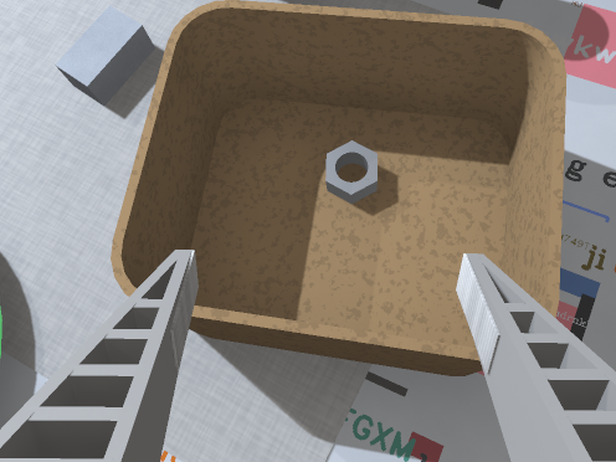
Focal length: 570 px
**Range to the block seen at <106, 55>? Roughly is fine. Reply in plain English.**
From the viewpoint of this photo, the block seen at <106, 55> is 12 inches away.

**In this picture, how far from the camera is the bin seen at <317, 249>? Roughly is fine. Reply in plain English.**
The depth of the bin seen at <317, 249> is 11 inches.

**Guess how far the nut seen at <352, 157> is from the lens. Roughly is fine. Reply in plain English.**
The z-distance from the camera to the nut seen at <352, 157> is 12 inches.

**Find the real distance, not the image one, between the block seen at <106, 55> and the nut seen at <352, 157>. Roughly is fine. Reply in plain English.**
The block seen at <106, 55> and the nut seen at <352, 157> are 6 inches apart.

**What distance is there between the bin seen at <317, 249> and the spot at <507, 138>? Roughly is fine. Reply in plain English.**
The bin seen at <317, 249> and the spot at <507, 138> sit about 4 inches from each other.

